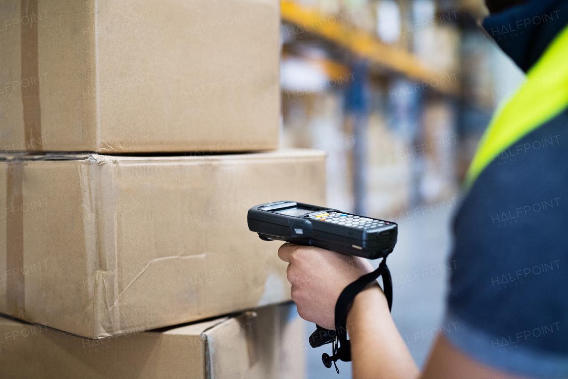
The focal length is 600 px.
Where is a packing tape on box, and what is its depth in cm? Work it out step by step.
Pixel: (15, 240)
Edge pixels: (14, 160), (15, 316)
Span in the image = √((15 - 14)² + (316 - 160)²) = 156 px
Actual span ≈ 19.7 cm
Depth = focal length × actual span / span in the image = 600 × 19.7 / 156 = 75.8 cm
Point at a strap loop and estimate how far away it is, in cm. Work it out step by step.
Pixel: (345, 305)
Edge pixels: (325, 364), (384, 257)
Span in the image = √((384 - 325)² + (364 - 257)²) = 122 px
Actual span ≈ 13.1 cm
Depth = focal length × actual span / span in the image = 600 × 13.1 / 122 = 64.4 cm
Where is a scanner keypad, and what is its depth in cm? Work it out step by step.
Pixel: (349, 220)
Edge pixels: (310, 216), (389, 224)
Span in the image = √((389 - 310)² + (224 - 216)²) = 79 px
Actual span ≈ 8.9 cm
Depth = focal length × actual span / span in the image = 600 × 8.9 / 79 = 67.6 cm
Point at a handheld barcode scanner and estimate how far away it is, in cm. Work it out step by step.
Pixel: (334, 241)
Edge pixels: (293, 201), (350, 360)
Span in the image = √((350 - 293)² + (360 - 201)²) = 169 px
Actual span ≈ 18.9 cm
Depth = focal length × actual span / span in the image = 600 × 18.9 / 169 = 67.1 cm
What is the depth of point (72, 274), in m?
0.684
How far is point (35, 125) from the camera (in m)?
0.731
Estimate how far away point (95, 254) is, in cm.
67.3
